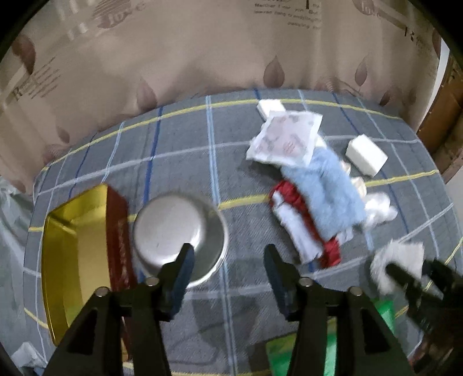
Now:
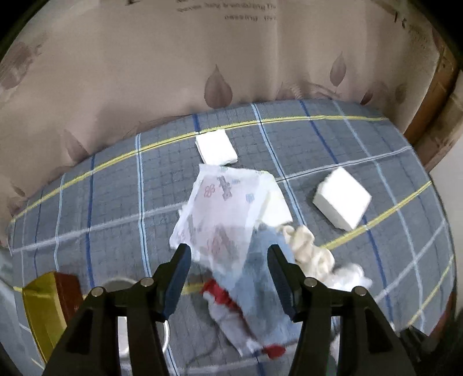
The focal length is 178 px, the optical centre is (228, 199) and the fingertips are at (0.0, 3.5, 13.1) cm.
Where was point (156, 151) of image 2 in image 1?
[223, 108]
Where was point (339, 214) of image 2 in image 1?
[365, 162]
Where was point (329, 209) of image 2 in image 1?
[358, 157]
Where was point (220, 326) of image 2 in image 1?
[285, 228]
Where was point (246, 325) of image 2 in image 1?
[310, 221]
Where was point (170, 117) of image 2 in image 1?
[235, 88]
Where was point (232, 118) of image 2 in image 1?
[284, 95]
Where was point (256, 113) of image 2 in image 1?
[301, 95]
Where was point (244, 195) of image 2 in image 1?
[306, 122]
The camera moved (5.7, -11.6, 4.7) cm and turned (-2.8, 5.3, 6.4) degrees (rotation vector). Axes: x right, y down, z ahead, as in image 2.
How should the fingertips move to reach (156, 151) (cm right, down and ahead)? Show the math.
In image 1: (223, 108)
Lens distortion: too large to triangulate
Depth by eye ≈ 26.0 cm
Right of the camera ≈ -11.5 cm
Down from the camera ≈ -7.6 cm
Offset = (right, down, depth) - fingertips = (-11.5, -7.6, 26.0) - (0.0, 3.5, 13.1) = (-11.5, -11.1, 12.9) cm
Would the fingertips close on that exact spot? no
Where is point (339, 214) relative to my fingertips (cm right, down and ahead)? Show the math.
In image 1: (365, 162)
Lens distortion: too large to triangulate
Depth by eye ≈ 19.0 cm
Right of the camera ≈ 13.8 cm
Down from the camera ≈ 1.9 cm
Offset = (right, down, depth) - fingertips = (13.8, 1.9, 19.0) - (0.0, 3.5, 13.1) = (13.8, -1.6, 5.9) cm
Would the fingertips close on that exact spot? no
